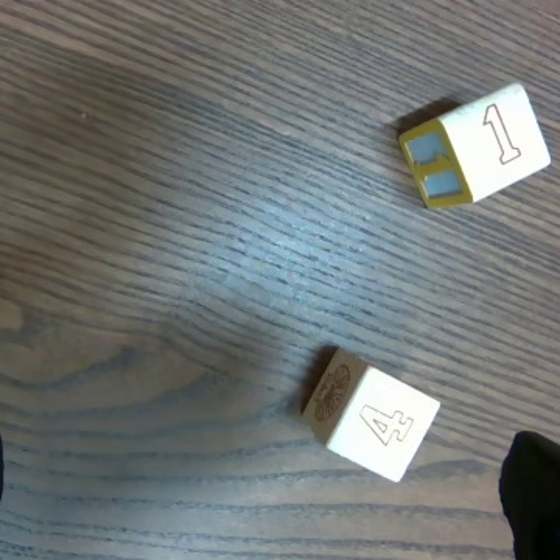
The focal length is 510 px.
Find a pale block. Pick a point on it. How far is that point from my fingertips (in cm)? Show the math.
Where the fingertips would meet: pixel (227, 461), depth ≈ 9.5 cm
Pale block: pixel (371, 414), depth ≈ 16.3 cm
Ahead = object depth − fingertip depth = 16.3 − 9.5 = 6.8 cm
Right of the fingertips ≈ 4.5 cm
Down from the fingertips ≈ 0.9 cm
Straight-line distance = √(ahead² + right² + down²) = √(6.8² + 4.5² + 0.9²) = 8.2 cm
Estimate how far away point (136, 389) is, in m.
0.181
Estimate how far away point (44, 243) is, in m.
0.174
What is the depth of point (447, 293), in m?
0.196
